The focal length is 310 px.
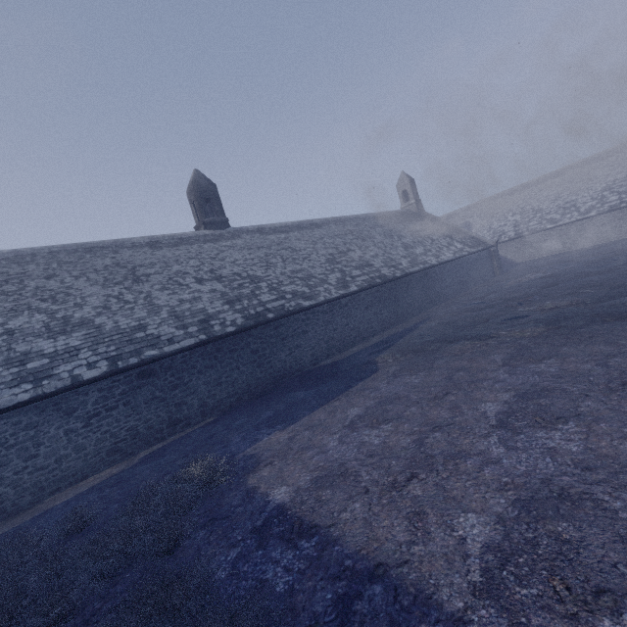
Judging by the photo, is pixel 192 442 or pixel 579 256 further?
pixel 579 256

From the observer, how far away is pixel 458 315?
17.0 metres

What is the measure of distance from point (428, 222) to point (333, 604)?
32246 millimetres

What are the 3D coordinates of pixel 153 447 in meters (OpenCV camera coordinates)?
(-5.41, 4.52, 10.59)

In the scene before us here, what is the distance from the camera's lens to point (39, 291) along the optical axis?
12.3 m

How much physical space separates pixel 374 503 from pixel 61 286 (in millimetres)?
14322

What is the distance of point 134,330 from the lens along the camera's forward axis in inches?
460

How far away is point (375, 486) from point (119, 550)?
4.34 meters

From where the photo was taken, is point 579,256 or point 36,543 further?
point 579,256

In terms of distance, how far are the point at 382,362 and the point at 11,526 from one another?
11.8 meters

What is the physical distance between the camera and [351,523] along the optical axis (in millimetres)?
4648

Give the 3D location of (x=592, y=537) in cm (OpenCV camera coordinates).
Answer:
(305, 245, 343)

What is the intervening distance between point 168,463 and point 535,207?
43.6m

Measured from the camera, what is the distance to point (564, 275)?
63.6 ft

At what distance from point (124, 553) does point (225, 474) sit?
2.39m

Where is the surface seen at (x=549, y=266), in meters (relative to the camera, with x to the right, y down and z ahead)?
(19.01, -3.76, 25.30)

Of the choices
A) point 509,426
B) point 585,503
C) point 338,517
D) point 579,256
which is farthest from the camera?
point 579,256

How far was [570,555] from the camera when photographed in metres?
3.31

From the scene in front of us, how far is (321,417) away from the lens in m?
8.84

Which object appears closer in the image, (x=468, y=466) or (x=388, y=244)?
(x=468, y=466)

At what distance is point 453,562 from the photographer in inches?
142

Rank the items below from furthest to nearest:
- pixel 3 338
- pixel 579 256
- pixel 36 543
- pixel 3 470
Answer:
1. pixel 579 256
2. pixel 3 338
3. pixel 3 470
4. pixel 36 543

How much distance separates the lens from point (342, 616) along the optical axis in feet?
11.1
